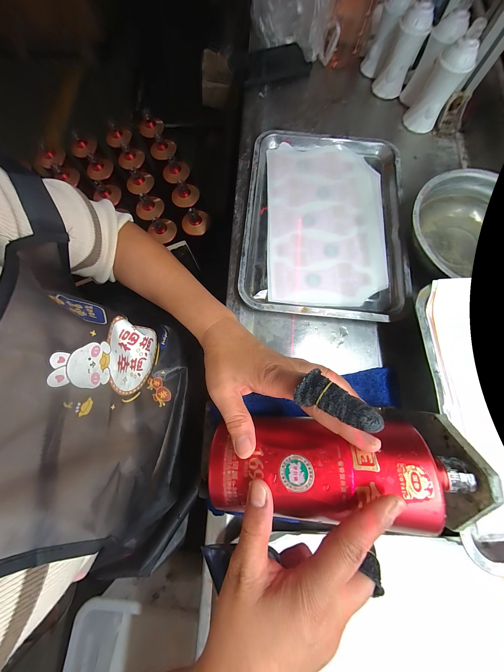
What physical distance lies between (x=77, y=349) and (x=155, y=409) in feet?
0.37

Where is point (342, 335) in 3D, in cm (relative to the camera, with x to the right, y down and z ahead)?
(13.7, 0.0, 32.0)

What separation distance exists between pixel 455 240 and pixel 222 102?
0.78 meters

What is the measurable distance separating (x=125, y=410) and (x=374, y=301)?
36.2cm

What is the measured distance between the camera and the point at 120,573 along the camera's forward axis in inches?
10.62

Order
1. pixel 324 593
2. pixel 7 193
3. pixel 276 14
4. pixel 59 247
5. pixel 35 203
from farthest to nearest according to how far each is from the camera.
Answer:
pixel 276 14
pixel 59 247
pixel 35 203
pixel 7 193
pixel 324 593

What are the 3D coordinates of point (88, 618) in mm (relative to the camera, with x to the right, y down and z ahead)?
(-434, 749, 564)

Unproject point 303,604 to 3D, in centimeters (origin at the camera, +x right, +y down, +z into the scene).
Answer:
(3.2, 16.6, 13.1)

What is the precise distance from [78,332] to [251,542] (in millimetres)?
203

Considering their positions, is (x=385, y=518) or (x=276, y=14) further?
(x=276, y=14)

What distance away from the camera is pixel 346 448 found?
0.17 metres

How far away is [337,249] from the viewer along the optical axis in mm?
350

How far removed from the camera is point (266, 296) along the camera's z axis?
0.32 meters

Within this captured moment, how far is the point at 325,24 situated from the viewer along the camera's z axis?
41.5 centimetres

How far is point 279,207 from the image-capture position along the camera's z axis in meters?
0.37

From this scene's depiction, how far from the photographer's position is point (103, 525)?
6.68 inches

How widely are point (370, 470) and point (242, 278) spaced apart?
26.4 cm

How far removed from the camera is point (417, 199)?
1.023 ft

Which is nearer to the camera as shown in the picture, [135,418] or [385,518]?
[385,518]

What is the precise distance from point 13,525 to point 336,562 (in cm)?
19.7

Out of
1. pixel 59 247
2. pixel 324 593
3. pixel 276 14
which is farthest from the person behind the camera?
pixel 276 14

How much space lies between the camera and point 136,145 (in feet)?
2.25

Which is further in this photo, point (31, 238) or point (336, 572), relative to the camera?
point (31, 238)
